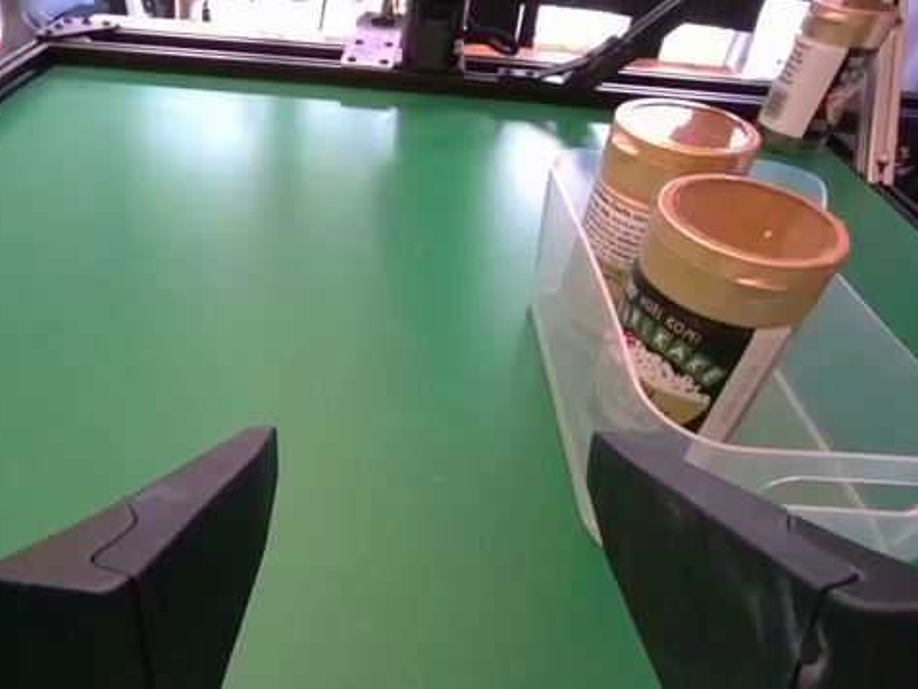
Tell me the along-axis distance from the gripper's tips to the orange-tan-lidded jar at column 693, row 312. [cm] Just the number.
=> 8.5
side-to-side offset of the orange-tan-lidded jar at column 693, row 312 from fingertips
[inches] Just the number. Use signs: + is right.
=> 3.4
